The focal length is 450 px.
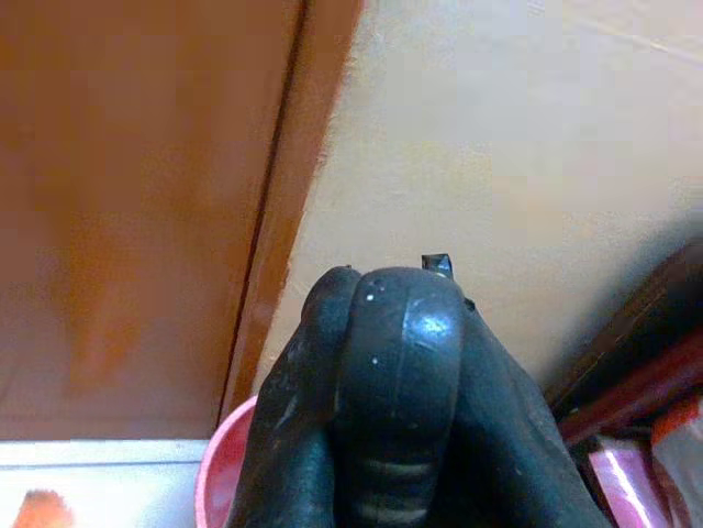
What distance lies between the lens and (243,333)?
581 millimetres

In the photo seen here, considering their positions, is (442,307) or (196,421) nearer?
(442,307)

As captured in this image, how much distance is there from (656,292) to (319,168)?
1.394 feet

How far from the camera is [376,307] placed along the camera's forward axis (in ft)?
0.204

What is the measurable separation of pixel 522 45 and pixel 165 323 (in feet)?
1.628

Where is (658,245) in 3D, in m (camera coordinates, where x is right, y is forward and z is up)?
(0.374, 0.543, 0.014)

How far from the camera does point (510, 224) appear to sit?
1.601 feet

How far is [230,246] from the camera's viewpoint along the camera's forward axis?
47.4 centimetres

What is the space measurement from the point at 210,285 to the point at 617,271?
50.9 centimetres

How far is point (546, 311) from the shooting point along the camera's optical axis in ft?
2.014

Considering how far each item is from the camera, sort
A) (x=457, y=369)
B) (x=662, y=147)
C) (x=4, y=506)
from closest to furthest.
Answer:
(x=457, y=369) → (x=662, y=147) → (x=4, y=506)

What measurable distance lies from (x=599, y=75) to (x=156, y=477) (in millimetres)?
814

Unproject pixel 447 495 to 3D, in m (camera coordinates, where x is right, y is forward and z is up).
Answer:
(0.013, 0.062, -0.034)

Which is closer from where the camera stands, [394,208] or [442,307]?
[442,307]

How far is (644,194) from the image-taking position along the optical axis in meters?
0.481

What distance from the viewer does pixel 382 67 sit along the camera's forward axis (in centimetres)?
35.0

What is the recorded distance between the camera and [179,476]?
2.395ft

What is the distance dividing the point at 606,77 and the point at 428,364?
0.418 metres

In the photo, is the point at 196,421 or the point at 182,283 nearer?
the point at 182,283

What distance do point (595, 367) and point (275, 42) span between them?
573 mm

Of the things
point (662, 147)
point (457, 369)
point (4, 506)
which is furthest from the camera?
point (4, 506)

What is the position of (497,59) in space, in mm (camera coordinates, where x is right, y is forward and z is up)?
(115, 356, 158)

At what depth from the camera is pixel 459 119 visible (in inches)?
15.35
